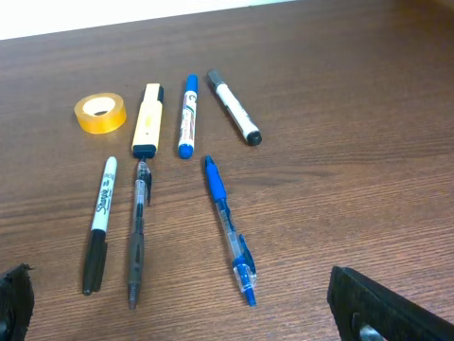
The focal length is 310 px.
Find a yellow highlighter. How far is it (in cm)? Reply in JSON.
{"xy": [145, 143], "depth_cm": 31.0}
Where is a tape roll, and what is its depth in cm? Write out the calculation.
Location: (101, 108)
Edges: (77, 118), (124, 108)
Span in pixels = √((124 - 77)² + (118 - 108)²) = 48 px
Actual span ≈ 5.4 cm
Depth = focal length × actual span / span in pixels = 310 × 5.4 / 48 = 34.9 cm
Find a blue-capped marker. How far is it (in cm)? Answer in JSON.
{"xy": [244, 266], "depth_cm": 22.1}
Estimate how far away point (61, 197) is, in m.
0.287
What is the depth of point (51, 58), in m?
0.479
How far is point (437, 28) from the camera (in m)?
0.472
